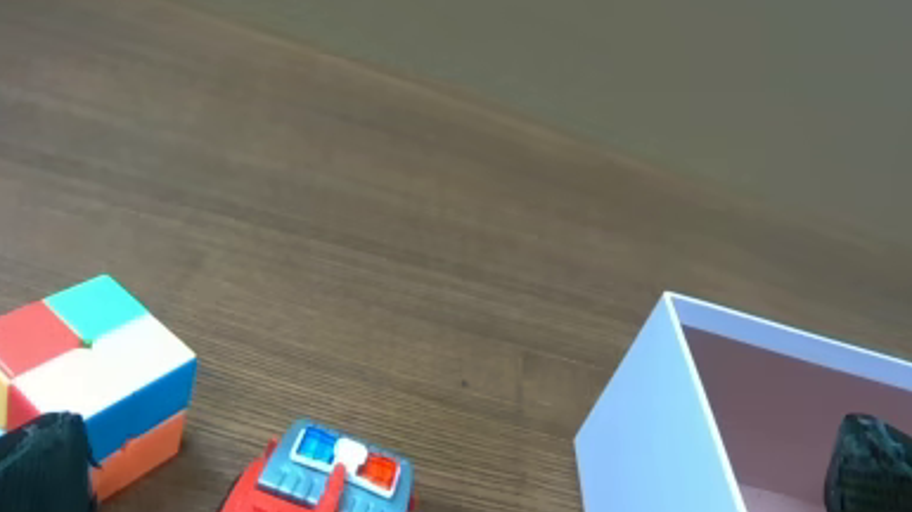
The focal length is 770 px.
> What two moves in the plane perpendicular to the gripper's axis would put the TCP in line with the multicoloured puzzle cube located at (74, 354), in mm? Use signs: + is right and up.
-118, -79
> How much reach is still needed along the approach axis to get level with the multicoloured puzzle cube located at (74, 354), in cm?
11.5
